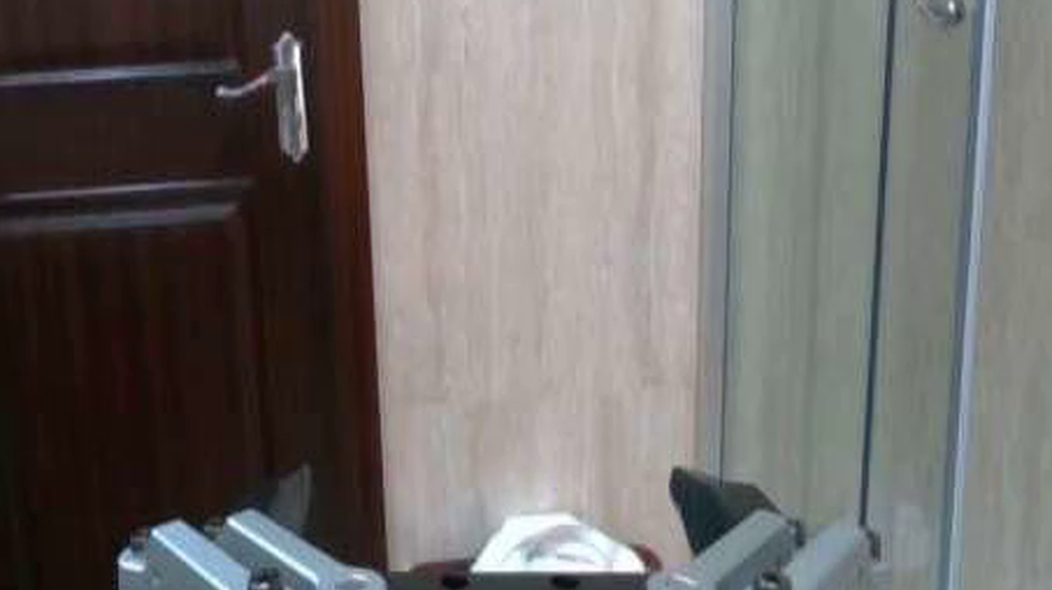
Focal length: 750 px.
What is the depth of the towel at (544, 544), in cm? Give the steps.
Physical size ≈ 21.1 cm
Edge pixels: (486, 544), (628, 544)
Size in the image = 628 - 486 = 142 px
Depth = focal length · physical size / size in the image = 750 · 21.1 / 142 = 111.4 cm
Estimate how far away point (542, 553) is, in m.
1.10
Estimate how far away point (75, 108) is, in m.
1.15
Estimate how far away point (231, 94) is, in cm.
116.5
